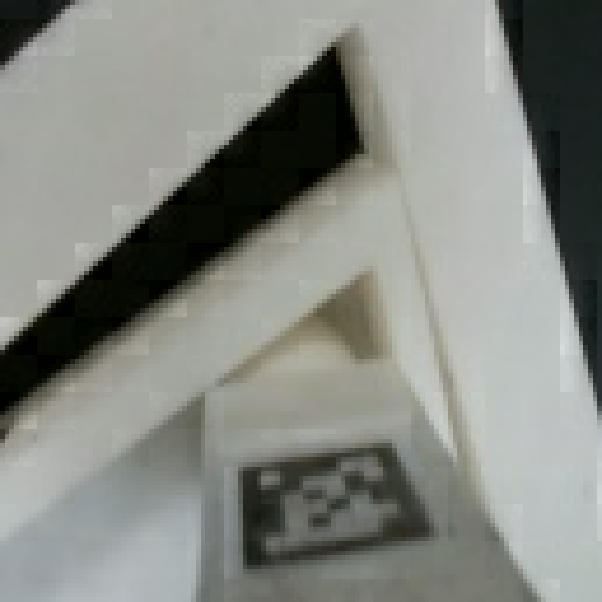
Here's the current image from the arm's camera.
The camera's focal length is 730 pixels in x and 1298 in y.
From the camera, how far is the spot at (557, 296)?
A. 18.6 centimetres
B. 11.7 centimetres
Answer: B. 11.7 centimetres
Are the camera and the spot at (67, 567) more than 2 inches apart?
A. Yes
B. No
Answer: A. Yes
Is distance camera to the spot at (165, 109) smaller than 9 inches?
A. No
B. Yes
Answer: B. Yes
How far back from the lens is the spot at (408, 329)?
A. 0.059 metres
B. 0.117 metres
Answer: B. 0.117 metres
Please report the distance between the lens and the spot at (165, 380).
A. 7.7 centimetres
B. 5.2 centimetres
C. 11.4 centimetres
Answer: C. 11.4 centimetres
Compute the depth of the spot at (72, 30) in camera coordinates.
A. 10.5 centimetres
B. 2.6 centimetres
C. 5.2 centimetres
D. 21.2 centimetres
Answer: A. 10.5 centimetres
